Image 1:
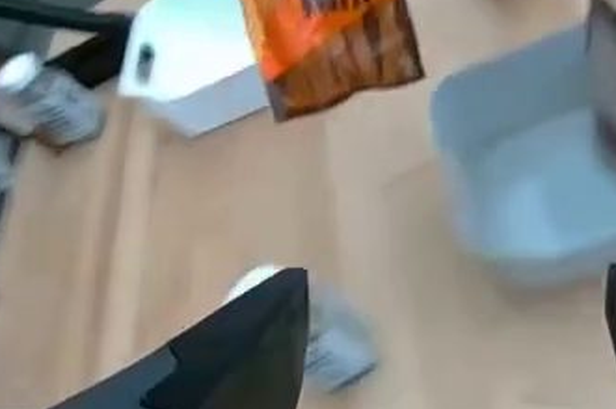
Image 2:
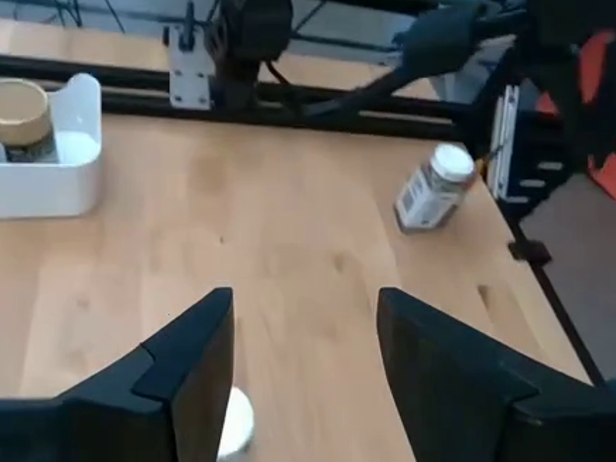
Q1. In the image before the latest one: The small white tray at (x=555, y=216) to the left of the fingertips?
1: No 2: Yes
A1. 1

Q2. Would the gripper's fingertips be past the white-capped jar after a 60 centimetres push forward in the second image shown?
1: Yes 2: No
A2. 1

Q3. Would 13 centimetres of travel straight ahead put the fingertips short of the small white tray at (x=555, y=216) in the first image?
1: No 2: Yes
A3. 2

